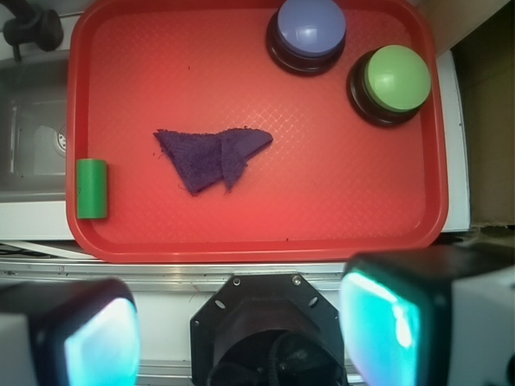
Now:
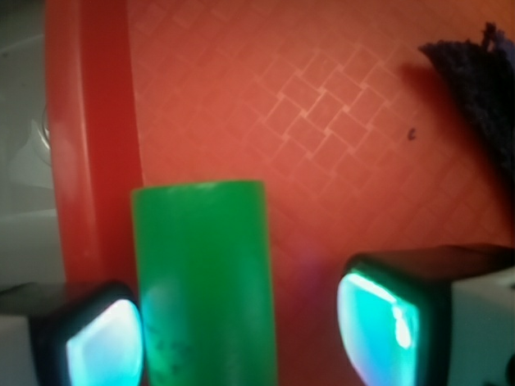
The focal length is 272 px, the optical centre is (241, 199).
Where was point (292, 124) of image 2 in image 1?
[124, 149]
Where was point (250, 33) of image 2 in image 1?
[117, 125]
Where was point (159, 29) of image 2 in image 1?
[95, 121]
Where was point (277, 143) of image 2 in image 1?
[120, 153]
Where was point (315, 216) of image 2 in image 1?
[127, 172]
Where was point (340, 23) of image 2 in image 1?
[140, 124]
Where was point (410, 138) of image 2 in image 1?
[152, 154]
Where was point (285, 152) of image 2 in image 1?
[122, 156]
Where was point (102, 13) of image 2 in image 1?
[80, 118]
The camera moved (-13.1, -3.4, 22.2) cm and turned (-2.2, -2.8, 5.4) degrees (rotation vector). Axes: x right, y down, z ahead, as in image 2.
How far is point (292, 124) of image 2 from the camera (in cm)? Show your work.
Match in image 1: (124, 149)
Lens distortion: small
With the camera's turn undone = (124, 149) rotated by (2.2, 2.8, -5.4) degrees = (134, 150)
Disparity in x = 134 - 292 = -158 px
Pixels from centre = 134 - 241 = -107 px
Depth = (focal length * move right - pixels from centre * move ahead) / disparity = (272 * (-13.1) - (-107) * 22.2) / (-158) = (-3563.2 - (-2375.4)) / (-158) = -1187.8 / (-158) = 7.5 cm
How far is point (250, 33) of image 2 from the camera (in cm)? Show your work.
Match in image 1: (117, 125)
Lens distortion: too large to triangulate
Estimated depth: about 7.2 cm
